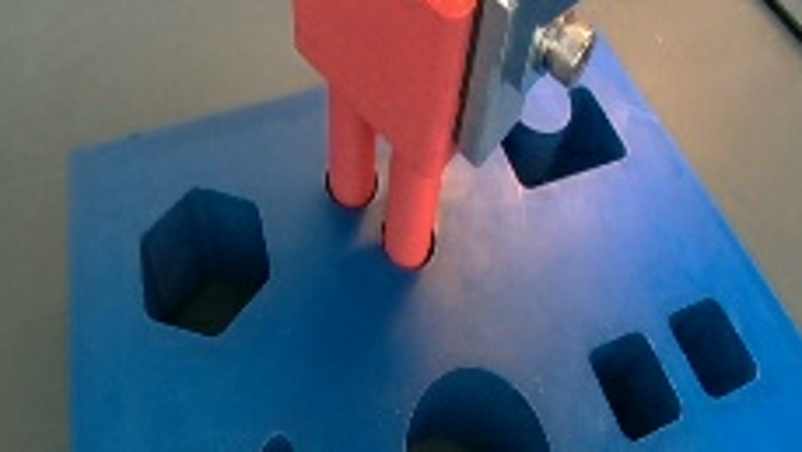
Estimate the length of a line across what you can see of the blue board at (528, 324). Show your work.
Actual size ≈ 23.4 cm
Endpoints: (71, 324), (789, 324)
Size in the image = 789 − 71 = 718 px
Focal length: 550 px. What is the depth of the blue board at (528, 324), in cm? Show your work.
Depth = focal length × actual size / size in the image = 550 × 23.4 / 718 = 17.9 cm
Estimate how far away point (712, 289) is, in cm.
19.0
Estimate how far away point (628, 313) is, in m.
0.182
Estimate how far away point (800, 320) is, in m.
0.246
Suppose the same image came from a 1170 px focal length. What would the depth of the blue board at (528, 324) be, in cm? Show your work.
Depth = focal length × actual size / size in the image = 1170 × 23.4 / 718 = 38.1 cm
